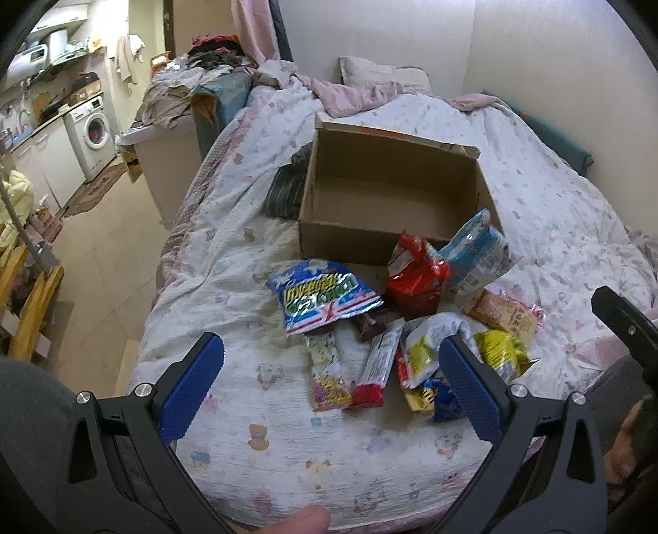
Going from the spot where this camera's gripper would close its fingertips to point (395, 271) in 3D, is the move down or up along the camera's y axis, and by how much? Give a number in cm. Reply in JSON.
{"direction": "up", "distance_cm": 2.6}

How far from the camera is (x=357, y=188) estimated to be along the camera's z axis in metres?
0.43

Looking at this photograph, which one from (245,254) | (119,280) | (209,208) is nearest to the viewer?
(245,254)

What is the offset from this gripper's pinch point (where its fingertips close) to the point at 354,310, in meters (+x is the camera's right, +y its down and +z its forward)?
(0.025, 0.013, 0.125)

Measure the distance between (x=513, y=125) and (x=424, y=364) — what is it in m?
1.27

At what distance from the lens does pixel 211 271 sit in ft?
1.12

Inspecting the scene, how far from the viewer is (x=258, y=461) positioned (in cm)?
17.0

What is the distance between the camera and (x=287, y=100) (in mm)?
624

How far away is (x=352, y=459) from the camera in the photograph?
0.18 metres

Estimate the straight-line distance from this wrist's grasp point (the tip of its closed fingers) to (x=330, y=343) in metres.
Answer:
0.14

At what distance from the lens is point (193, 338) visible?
256mm

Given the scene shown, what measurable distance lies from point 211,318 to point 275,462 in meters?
0.18

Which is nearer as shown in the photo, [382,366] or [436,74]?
[382,366]

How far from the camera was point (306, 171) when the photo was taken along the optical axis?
43.1 centimetres

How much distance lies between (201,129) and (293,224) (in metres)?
0.36

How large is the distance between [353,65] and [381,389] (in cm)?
170.3

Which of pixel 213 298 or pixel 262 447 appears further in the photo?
pixel 213 298

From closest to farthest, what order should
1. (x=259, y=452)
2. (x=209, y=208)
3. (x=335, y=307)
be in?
(x=259, y=452) → (x=335, y=307) → (x=209, y=208)

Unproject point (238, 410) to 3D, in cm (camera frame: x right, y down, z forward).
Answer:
(-9.0, 14.3, 20.5)

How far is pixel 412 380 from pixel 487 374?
0.15m

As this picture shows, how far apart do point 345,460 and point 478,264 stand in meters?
0.24

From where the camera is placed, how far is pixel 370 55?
125.0 centimetres

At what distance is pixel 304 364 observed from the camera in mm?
250

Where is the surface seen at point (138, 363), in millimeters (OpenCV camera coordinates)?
(-228, 119, 220)

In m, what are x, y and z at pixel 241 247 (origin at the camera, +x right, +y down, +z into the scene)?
(-0.136, -0.024, 0.369)

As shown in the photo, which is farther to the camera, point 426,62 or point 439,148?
point 426,62

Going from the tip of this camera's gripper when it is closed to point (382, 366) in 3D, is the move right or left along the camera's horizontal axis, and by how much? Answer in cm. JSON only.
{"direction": "right", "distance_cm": 4.9}
